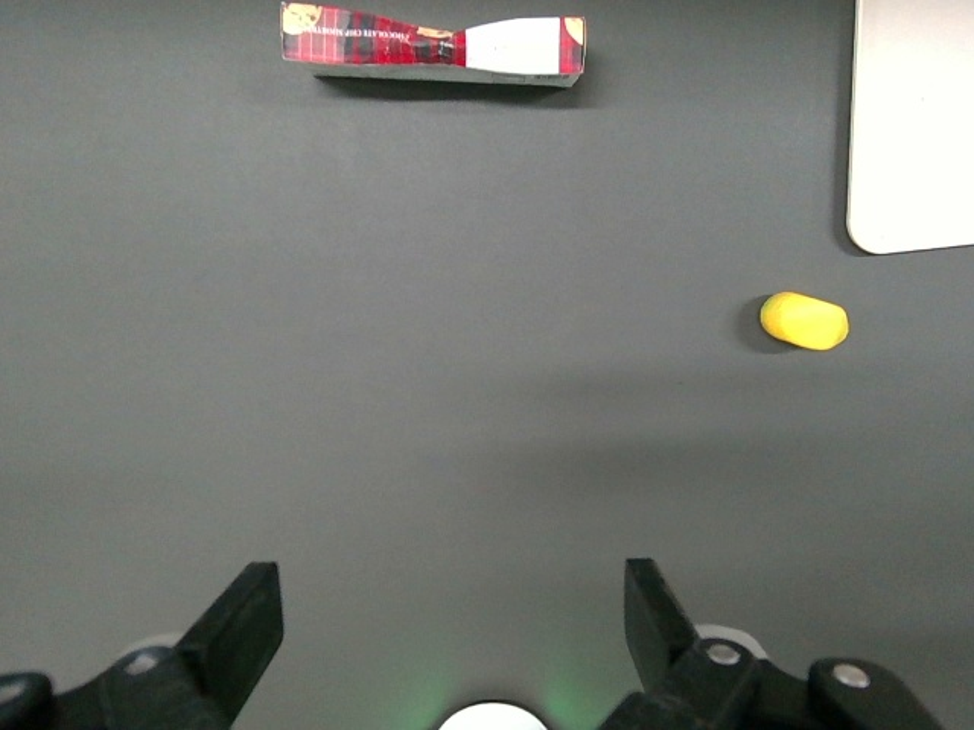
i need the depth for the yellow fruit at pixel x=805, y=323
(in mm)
Around 530 mm.
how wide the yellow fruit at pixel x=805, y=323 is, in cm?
I'd say 4.5 cm.
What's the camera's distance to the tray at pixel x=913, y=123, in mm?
About 538 mm.
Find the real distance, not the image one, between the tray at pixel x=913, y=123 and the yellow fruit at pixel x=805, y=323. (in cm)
It comes to 21.0 cm.
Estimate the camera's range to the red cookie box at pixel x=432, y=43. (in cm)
The red cookie box at pixel x=432, y=43 sits about 45.0 cm away.
